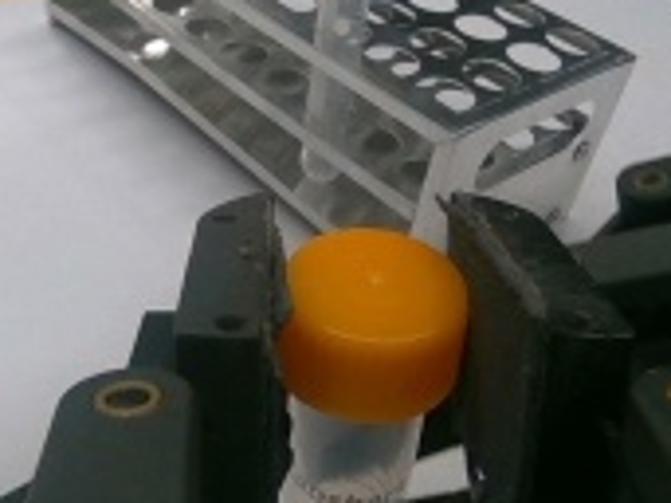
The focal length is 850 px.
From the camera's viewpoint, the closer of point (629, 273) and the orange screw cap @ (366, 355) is the orange screw cap @ (366, 355).
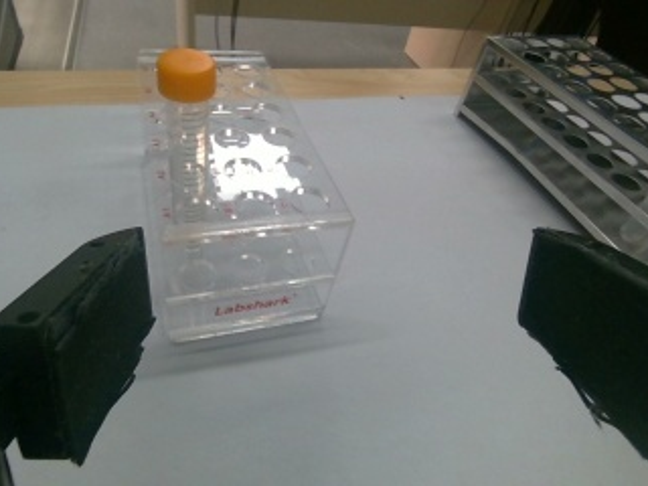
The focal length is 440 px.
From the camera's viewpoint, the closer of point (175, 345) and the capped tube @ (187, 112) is the capped tube @ (187, 112).
